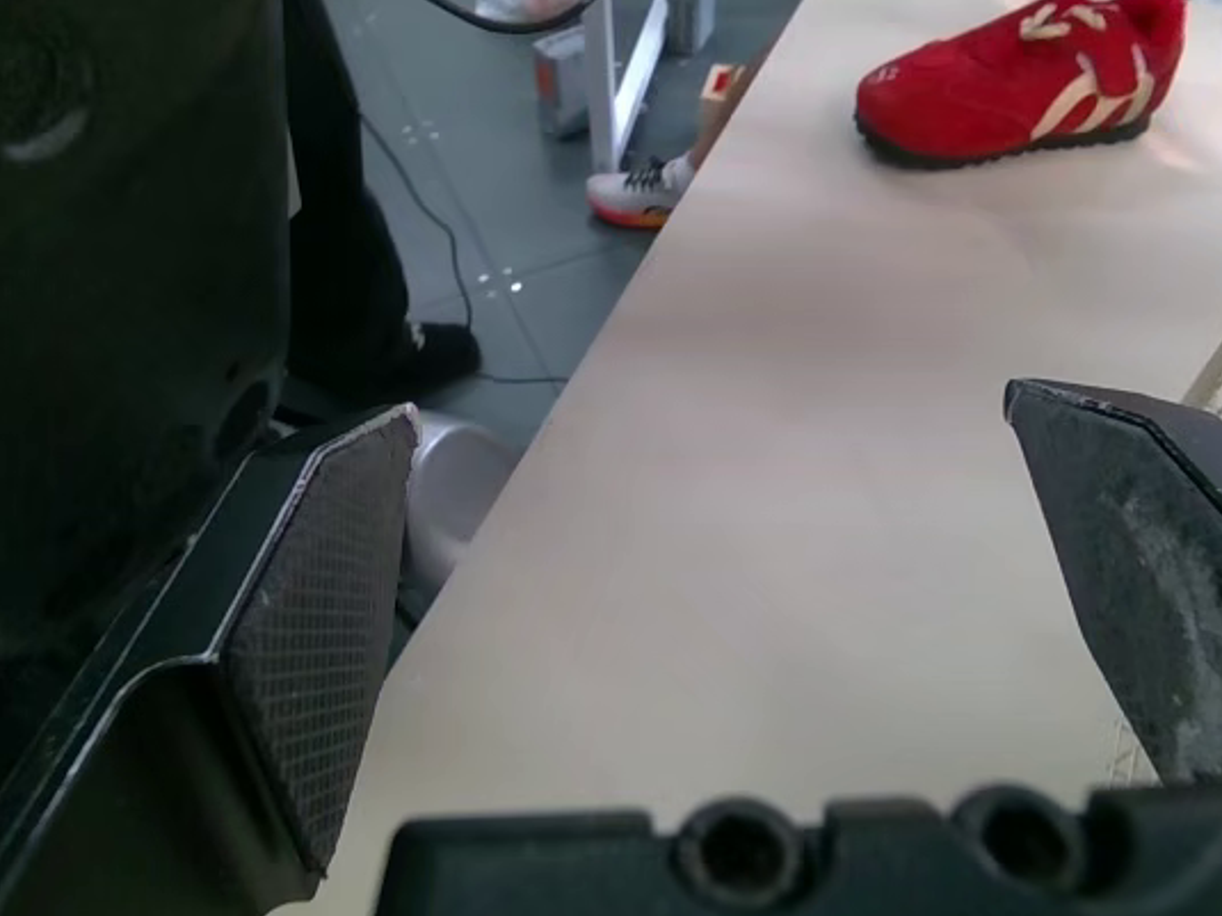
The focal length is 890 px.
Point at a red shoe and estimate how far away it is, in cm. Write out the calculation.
Position in the image: (1072, 69)
Edge pixels: (856, 101), (1181, 50)
Apparent span = √((1181 − 856)² + (101 − 50)²) = 329 px
Actual span ≈ 15.5 cm
Distance from the camera = focal length × actual span / apparent span = 890 × 15.5 / 329 = 41.9 cm
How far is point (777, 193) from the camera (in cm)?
43.3
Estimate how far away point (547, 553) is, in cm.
30.9
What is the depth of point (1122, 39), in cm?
41.0
